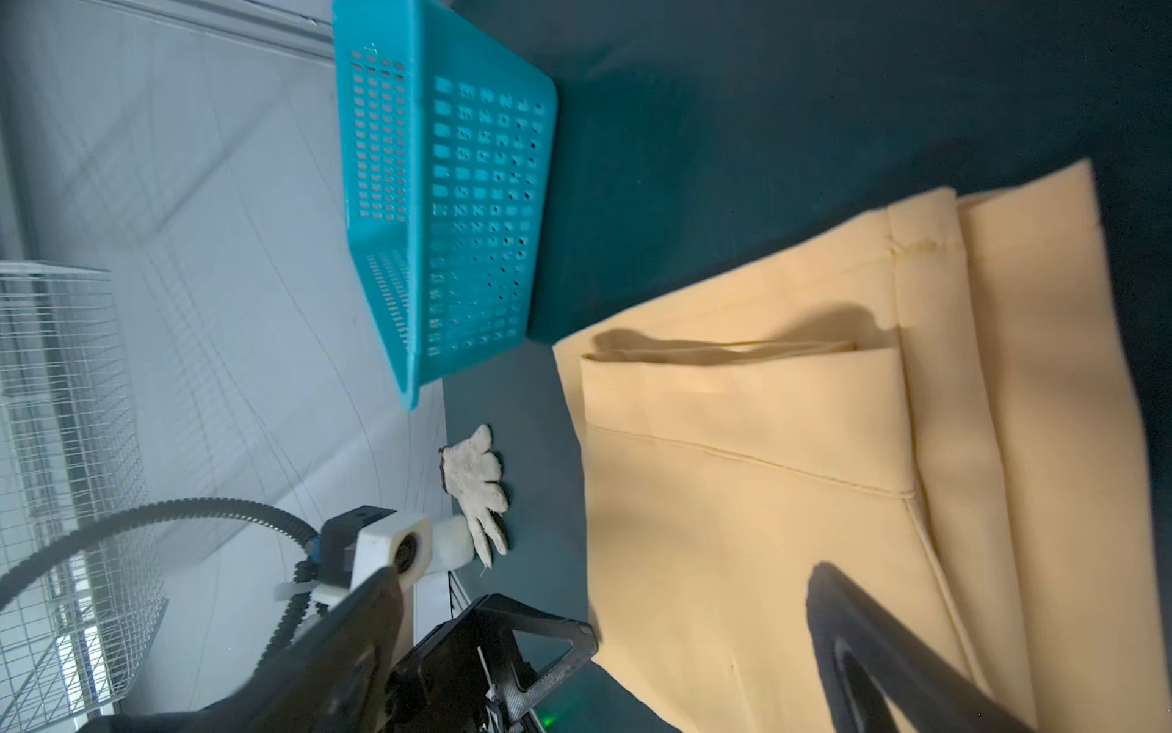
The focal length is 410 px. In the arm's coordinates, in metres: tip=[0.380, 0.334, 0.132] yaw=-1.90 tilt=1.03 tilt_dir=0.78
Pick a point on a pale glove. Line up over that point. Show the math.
Pale glove: at (475, 483)
Going straight down, the gripper lands at: (811, 493)
Error right in the picture ≈ -0.419 m
Error up in the picture ≈ -0.128 m (measured in the arm's xy plane; from this camera angle, the point appears above the landing spot)
Picture right, in the arm's axes = (cos(yaw), sin(yaw)) = (cos(-1.90), sin(-1.90)) = (-0.323, -0.946)
Picture up, in the arm's axes = (-sin(yaw), cos(yaw)) = (0.946, -0.323)
Move = error right × picture right + error up × picture up = -0.419 × (-0.323, -0.946) + (-0.128) × (0.946, -0.323) = (0.014, 0.438) m
New position = tip + move = (0.380, 0.334) + (0.014, 0.438) = (0.394, 0.772) m
Length of the move = √(0.014² + 0.438²) = 0.438 m
Lined up already (within 0.02 m)? 0.438 ≥ 0.02, so no
